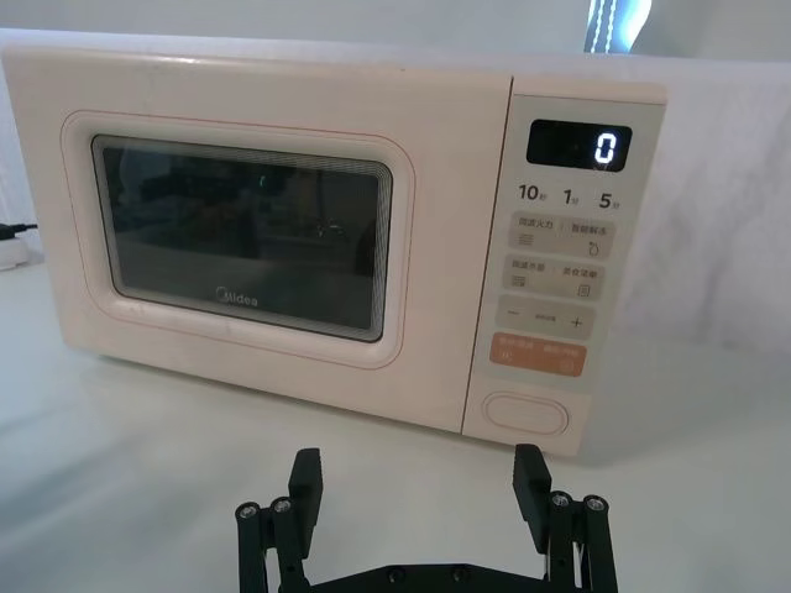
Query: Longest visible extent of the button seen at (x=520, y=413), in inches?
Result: close to 2.2 in
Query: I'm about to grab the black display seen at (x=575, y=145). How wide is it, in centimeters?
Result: 2.3 cm, roughly.
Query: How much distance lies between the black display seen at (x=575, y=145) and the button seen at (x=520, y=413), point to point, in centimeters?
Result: Straight line: 17.5 cm.
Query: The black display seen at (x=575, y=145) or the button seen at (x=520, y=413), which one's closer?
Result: The black display is closest.
